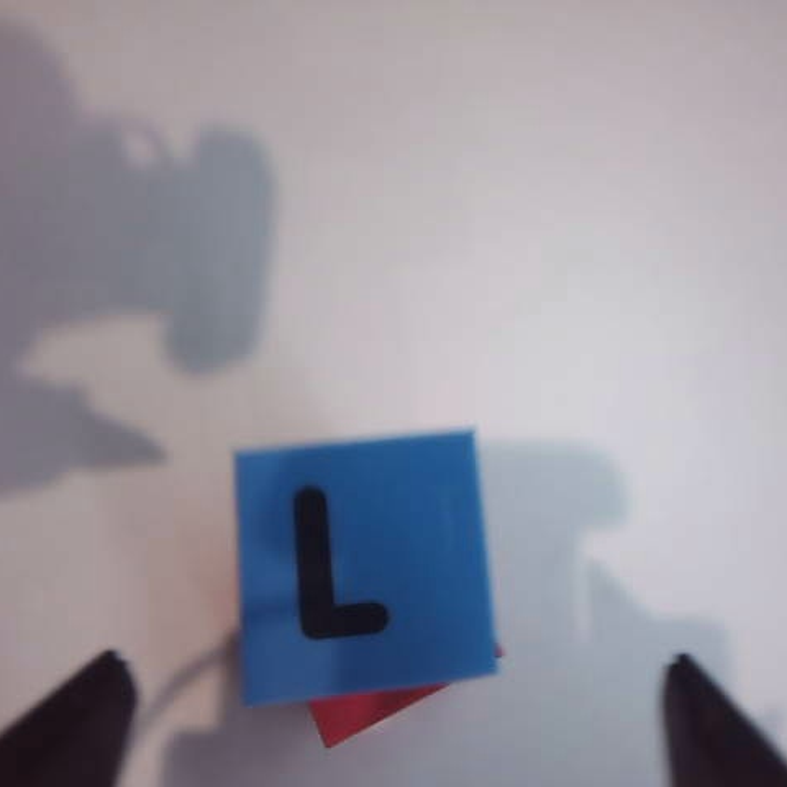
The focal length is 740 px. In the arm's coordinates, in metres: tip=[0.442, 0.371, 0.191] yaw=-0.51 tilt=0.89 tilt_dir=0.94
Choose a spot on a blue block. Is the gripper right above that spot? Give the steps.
Blue block: at (402, 499)
Where the gripper would land: (386, 669)
Offset right in the picture: about 0.001 m
Offset up in the picture: about 0.031 m
Picture right, in the arm's axes = (cos(yaw), sin(yaw)) = (cos(-0.51), sin(-0.51)) = (0.873, -0.488)
Picture up, in the arm's axes = (-sin(yaw), cos(yaw)) = (0.488, 0.873)
Move = offset right * picture right + offset up * picture up = 0.001 * (0.873, -0.488) + 0.031 * (0.488, 0.873) = (0.016, 0.027) m
Target = tip + move = (0.442, 0.371) + (0.016, 0.027) = (0.458, 0.398) m
Length of the move = sqrt(0.016^2 + 0.027^2) = 0.031 m
Lined up (within 0.02 m)? 0.031 >= 0.02, so no
